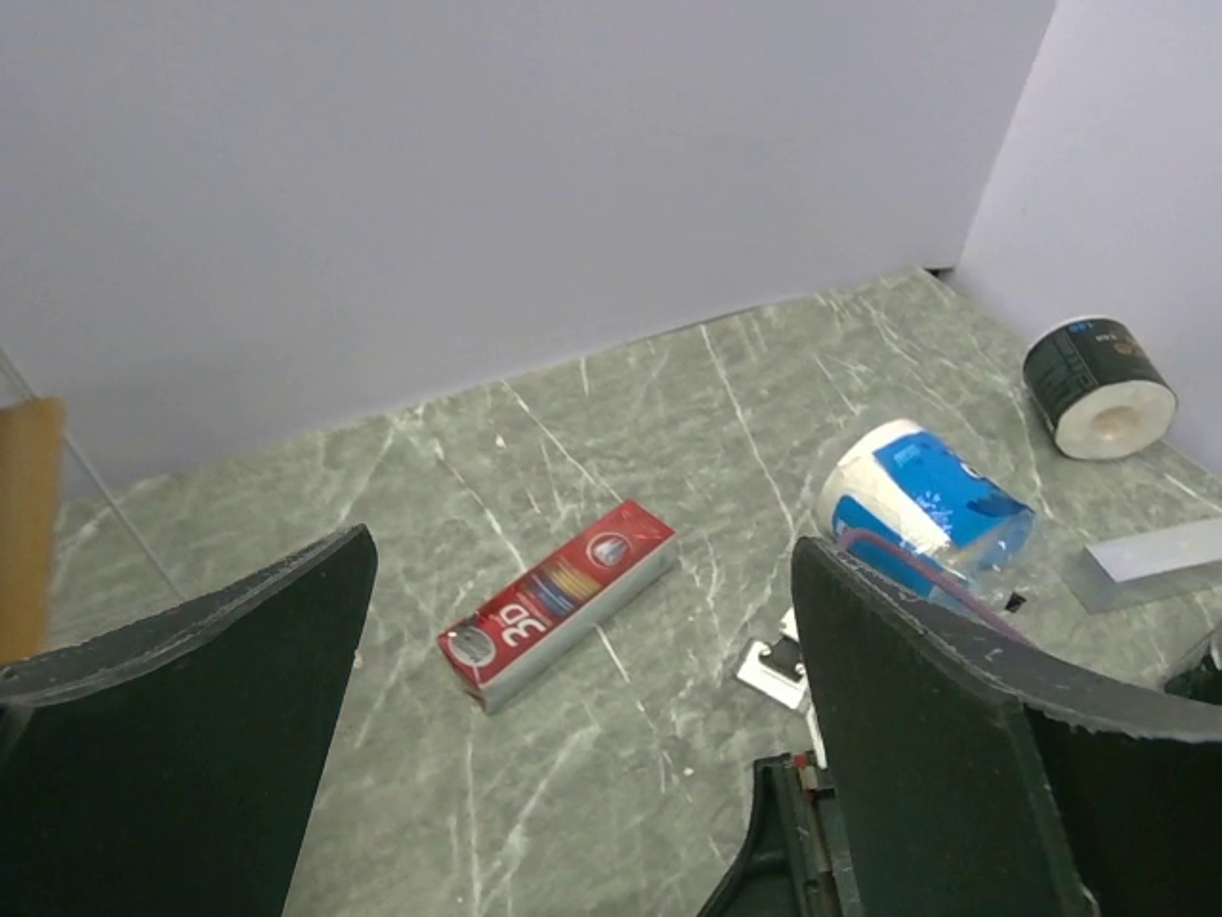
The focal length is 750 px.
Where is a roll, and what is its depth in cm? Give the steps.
Location: (1104, 402)
Opposite edges: (1056, 329), (1137, 452)
Apparent size = sqrt((1137 - 1056)^2 + (452 - 329)^2) = 147 px
Physical size: about 13.7 cm
Depth = focal length * physical size / apparent size = 750 * 13.7 / 147 = 69.9 cm
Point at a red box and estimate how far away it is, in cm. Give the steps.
Location: (531, 621)
Opposite edges: (461, 677), (666, 523)
Apparent size = sqrt((666 - 461)^2 + (677 - 523)^2) = 256 px
Physical size: about 19.7 cm
Depth = focal length * physical size / apparent size = 750 * 19.7 / 256 = 57.7 cm
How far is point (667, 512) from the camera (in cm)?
66.7
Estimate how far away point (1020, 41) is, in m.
0.77
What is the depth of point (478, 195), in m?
0.66
